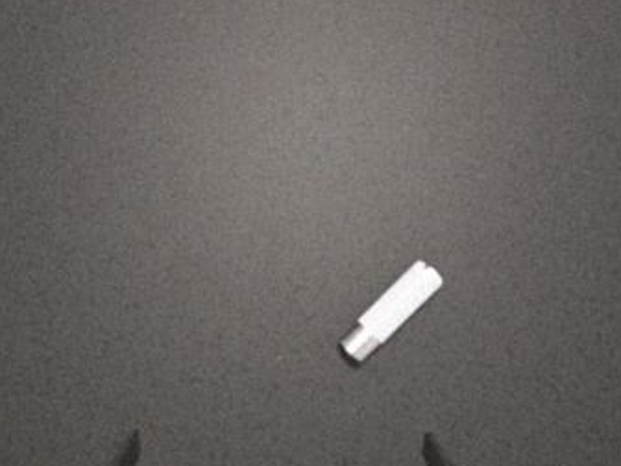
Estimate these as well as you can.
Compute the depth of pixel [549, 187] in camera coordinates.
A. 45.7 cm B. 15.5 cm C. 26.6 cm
C.
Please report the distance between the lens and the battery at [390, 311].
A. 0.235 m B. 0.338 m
A.
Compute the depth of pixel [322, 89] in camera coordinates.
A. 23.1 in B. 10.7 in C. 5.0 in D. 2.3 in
B.
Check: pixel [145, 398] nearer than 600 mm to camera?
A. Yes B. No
A.
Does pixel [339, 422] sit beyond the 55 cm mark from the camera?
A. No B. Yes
A.
